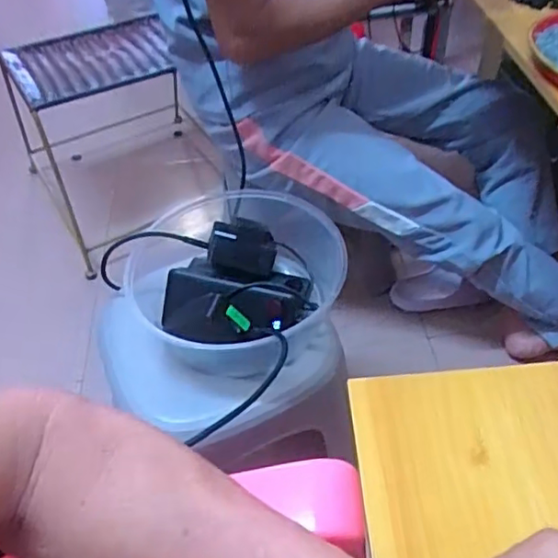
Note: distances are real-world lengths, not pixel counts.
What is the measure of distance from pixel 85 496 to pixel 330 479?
14.0 cm

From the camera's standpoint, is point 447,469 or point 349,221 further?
point 349,221

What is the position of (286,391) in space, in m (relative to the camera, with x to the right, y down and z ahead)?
(0.009, 0.122, 0.649)

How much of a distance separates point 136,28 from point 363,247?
0.653 meters

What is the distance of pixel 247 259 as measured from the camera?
0.705 m

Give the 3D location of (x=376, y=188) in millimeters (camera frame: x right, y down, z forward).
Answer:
(154, -142, 906)

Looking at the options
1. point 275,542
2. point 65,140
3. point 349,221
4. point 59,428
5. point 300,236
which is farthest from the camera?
point 65,140

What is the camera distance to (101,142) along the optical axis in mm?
1490

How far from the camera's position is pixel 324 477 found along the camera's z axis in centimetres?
36.6

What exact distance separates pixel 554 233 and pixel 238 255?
60.0 cm

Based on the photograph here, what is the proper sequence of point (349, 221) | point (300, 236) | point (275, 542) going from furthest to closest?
point (349, 221) → point (300, 236) → point (275, 542)

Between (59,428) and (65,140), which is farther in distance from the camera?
(65,140)

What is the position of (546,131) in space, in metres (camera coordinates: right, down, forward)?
(0.422, -0.232, 0.882)

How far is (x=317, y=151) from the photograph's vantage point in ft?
2.739

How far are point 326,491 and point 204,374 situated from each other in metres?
0.325

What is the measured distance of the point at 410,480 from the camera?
1.177ft

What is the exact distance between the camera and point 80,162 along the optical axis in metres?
1.526

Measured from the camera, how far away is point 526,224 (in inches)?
38.66

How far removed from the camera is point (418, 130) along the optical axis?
3.215 feet

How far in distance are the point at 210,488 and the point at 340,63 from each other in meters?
0.710

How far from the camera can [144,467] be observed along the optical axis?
0.322m

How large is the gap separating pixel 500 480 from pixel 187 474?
191 millimetres

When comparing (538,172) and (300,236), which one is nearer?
(300,236)
